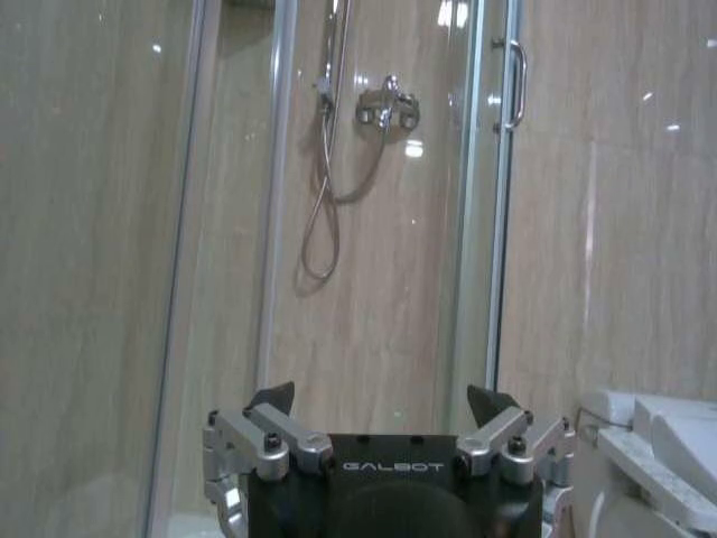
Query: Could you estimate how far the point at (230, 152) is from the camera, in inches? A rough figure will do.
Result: 43 in.
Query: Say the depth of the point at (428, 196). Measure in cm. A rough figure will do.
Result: 109 cm.
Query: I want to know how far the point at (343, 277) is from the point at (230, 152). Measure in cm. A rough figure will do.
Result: 44 cm.
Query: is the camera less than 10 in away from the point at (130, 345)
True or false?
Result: False.
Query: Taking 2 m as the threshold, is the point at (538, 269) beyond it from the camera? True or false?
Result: False.
